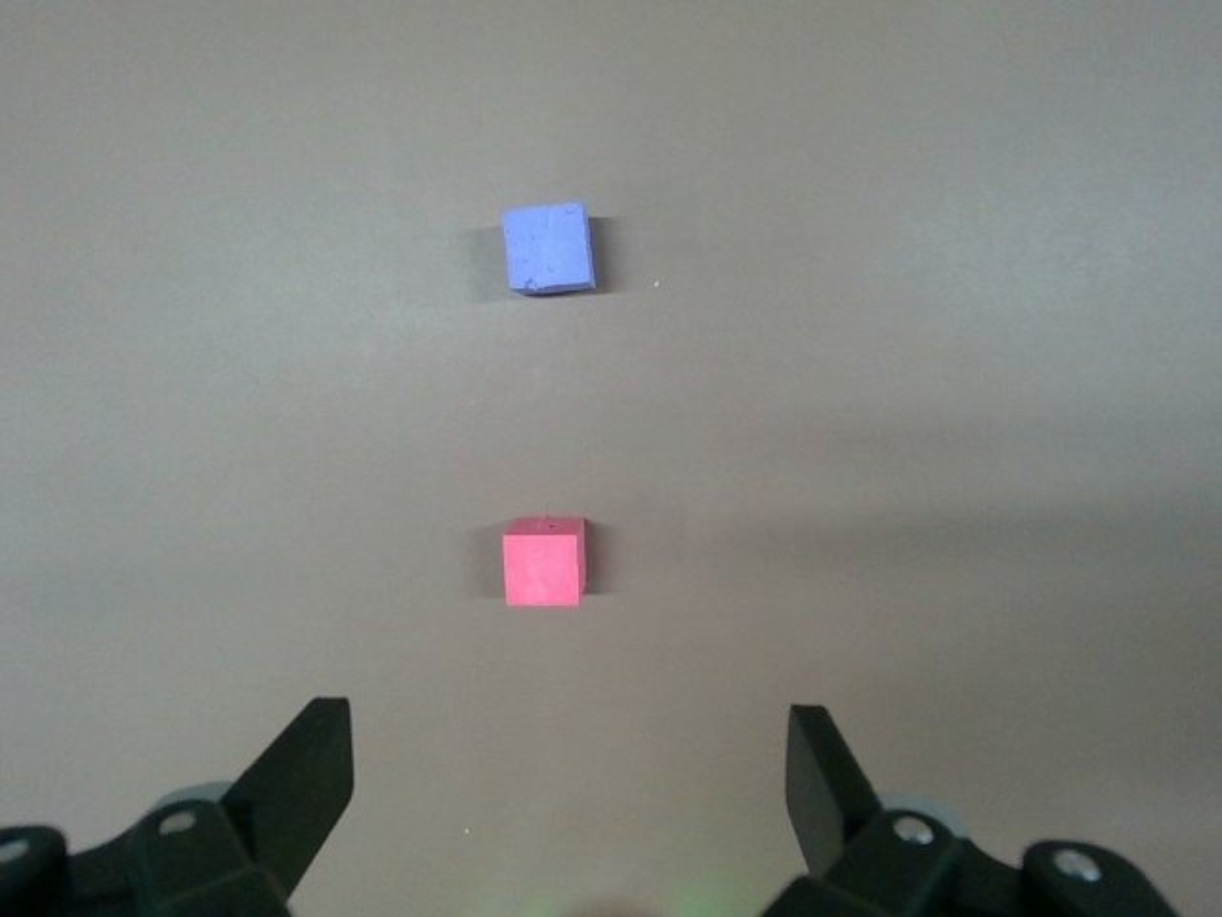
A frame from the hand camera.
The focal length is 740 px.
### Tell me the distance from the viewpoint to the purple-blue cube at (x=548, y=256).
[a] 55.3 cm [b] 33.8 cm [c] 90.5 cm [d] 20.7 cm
[a]

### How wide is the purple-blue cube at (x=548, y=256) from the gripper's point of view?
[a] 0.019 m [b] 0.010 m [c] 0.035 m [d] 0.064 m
[d]

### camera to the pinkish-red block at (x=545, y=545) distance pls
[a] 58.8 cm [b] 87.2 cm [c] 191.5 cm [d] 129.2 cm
[a]

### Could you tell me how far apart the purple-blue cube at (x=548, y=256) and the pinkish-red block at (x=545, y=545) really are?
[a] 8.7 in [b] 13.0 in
[a]

